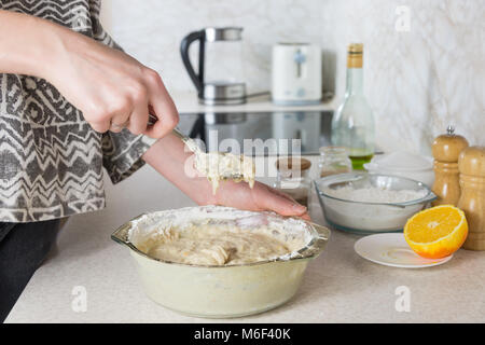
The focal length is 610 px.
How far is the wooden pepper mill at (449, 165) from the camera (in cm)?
101.5
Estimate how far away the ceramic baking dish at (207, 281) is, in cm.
74.7
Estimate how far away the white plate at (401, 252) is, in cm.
93.8
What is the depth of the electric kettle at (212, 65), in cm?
246.1
